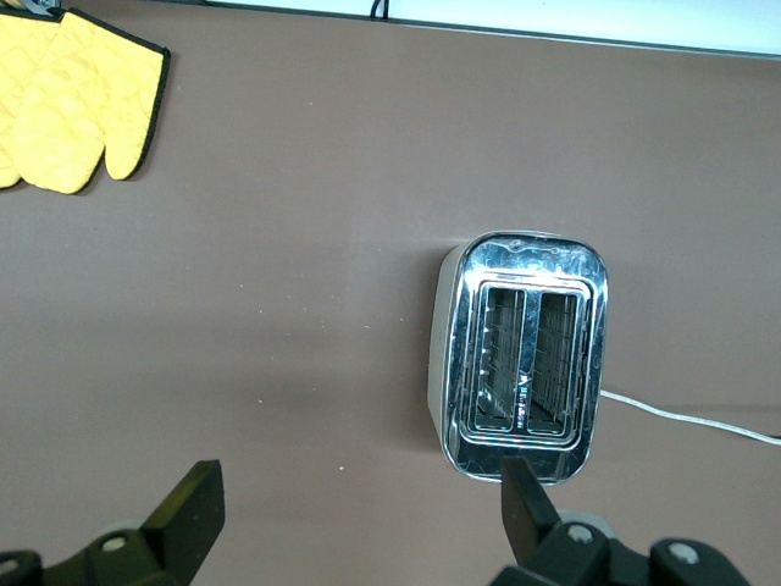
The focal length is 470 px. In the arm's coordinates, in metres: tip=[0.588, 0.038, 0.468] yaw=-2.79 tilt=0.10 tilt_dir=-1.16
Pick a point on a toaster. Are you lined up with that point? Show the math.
Toaster: at (516, 350)
Where the gripper would land: (384, 333)
Error right in the image: about 0.136 m
Error up in the image: about -0.004 m
Image right, in the arm's axes = (cos(yaw), sin(yaw)) = (cos(-2.79), sin(-2.79)) = (-0.939, -0.344)
Image up, in the arm's axes = (-sin(yaw), cos(yaw)) = (0.344, -0.939)
Move = error right * image right + error up * image up = 0.136 * (-0.939, -0.344) + (-0.004) * (0.344, -0.939) = (-0.129, -0.043) m
Goal = tip + move = (0.588, 0.038) + (-0.129, -0.043) = (0.459, -0.005) m
Distance to move = sqrt((-0.129)^2 + (-0.043)^2) = 0.136 m
Lined up (within 0.02 m)? 0.136 >= 0.02, so no
